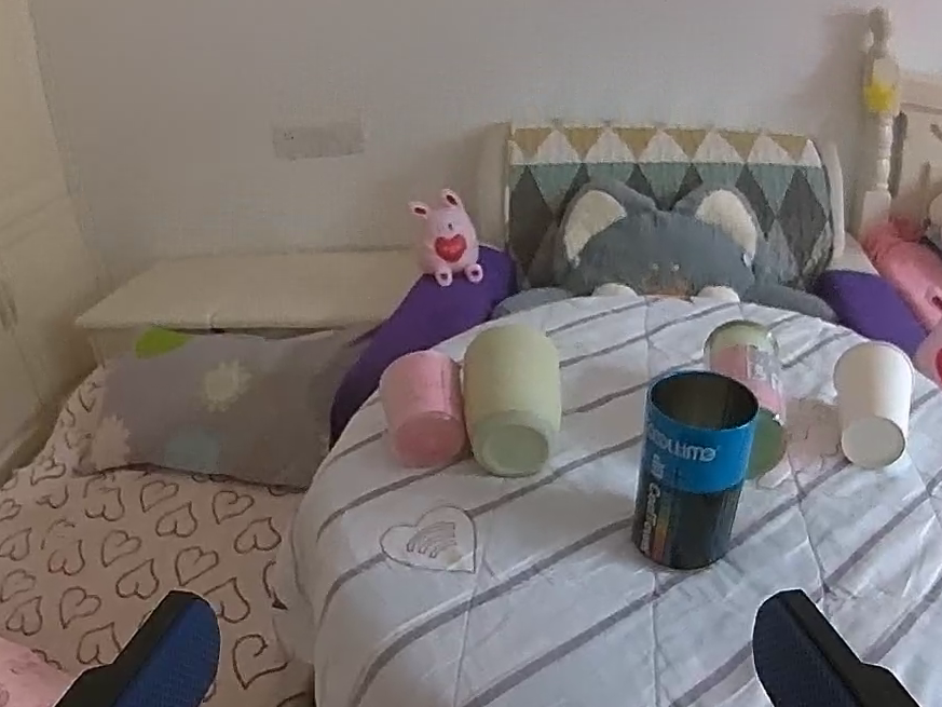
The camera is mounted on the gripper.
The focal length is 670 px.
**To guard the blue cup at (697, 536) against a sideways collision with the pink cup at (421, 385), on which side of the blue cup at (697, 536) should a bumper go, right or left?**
Left

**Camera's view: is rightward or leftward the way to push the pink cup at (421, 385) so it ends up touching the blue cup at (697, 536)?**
Rightward

